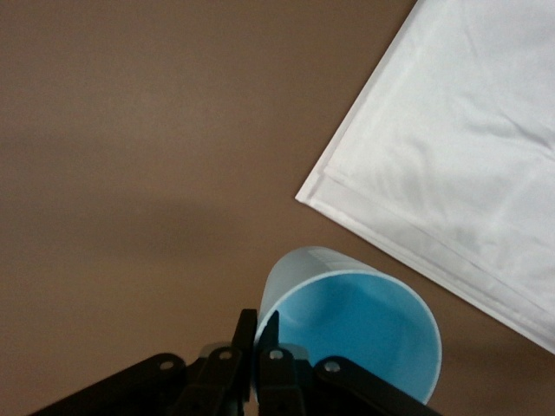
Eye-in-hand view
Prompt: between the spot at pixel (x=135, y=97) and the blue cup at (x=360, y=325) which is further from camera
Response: The spot at pixel (x=135, y=97).

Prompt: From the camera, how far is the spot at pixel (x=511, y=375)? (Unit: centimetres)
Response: About 41.5 cm.

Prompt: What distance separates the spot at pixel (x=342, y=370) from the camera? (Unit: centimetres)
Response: About 10.7 cm.

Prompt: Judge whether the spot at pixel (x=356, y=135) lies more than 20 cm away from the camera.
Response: Yes.

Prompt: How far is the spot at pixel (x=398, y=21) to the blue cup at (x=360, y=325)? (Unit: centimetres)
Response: About 31.2 cm.

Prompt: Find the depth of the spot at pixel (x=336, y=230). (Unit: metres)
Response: About 0.389 m.

